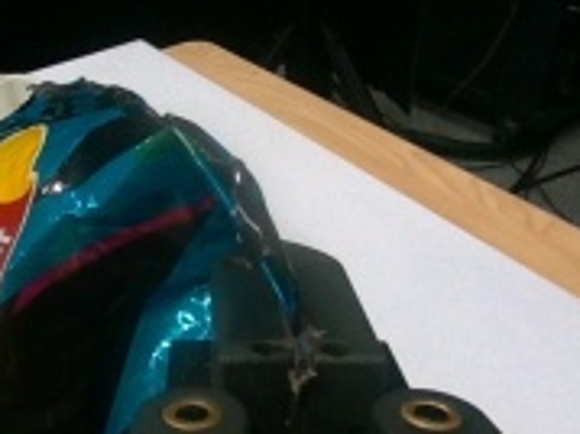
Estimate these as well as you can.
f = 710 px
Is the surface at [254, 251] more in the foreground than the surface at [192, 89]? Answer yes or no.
Yes
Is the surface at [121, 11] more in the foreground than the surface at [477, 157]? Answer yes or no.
Yes
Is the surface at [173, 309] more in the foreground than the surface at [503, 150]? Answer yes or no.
Yes
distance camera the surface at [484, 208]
51.0 centimeters
